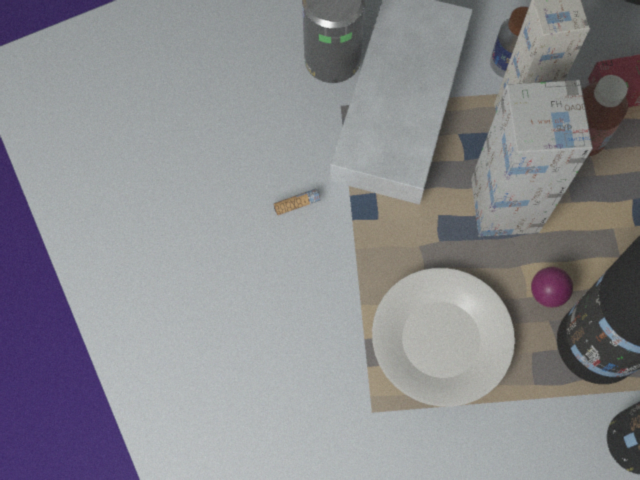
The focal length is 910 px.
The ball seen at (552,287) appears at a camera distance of 925 mm.
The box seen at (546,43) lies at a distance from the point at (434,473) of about 430 mm.
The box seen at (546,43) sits 854 mm from the camera.
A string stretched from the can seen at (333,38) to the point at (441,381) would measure 375 mm.
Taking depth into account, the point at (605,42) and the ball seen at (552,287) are 333 mm apart.
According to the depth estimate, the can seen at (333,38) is 962 mm from the camera.
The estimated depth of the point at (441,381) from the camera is 927 mm.
